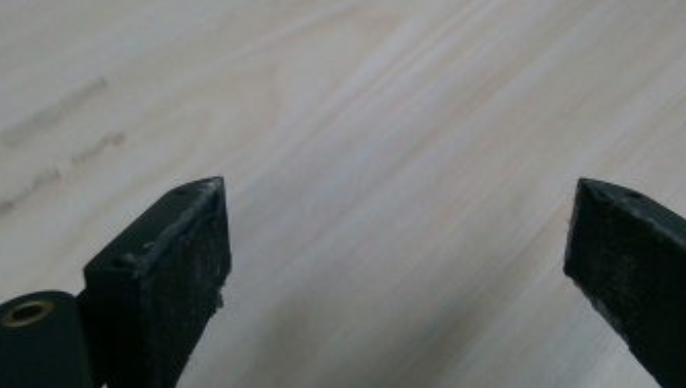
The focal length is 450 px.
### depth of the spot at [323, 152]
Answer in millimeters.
156 mm

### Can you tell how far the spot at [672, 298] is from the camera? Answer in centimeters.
7.0 cm

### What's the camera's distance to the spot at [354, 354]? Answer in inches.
5.0 in

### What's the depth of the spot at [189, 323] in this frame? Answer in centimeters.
8.0 cm

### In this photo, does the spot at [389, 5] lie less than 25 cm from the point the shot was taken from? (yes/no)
yes

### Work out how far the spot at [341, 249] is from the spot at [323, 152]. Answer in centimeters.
3.6 cm

